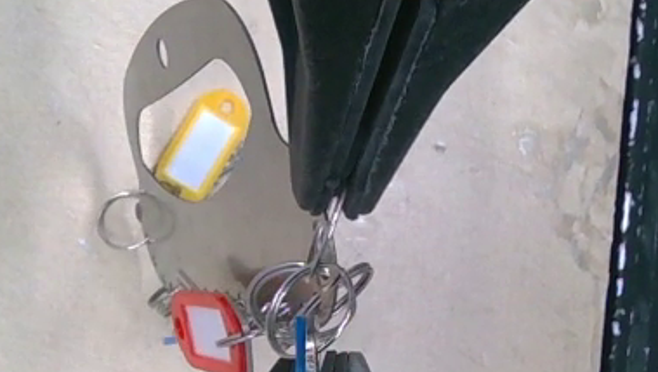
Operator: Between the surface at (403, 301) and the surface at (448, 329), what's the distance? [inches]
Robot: I'd say 1.0 inches.
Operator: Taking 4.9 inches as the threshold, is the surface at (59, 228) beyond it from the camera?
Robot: yes
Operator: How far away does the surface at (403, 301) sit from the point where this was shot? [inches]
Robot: I'd say 12.6 inches.
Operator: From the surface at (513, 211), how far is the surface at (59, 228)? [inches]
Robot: I'd say 7.6 inches.
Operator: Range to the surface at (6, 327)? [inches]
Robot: Its depth is about 10.7 inches.
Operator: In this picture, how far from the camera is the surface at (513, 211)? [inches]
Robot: That's 13.4 inches.
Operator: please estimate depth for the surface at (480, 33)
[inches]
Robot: About 3.9 inches.
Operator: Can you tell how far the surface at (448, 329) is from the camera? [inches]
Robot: I'd estimate 12.8 inches.
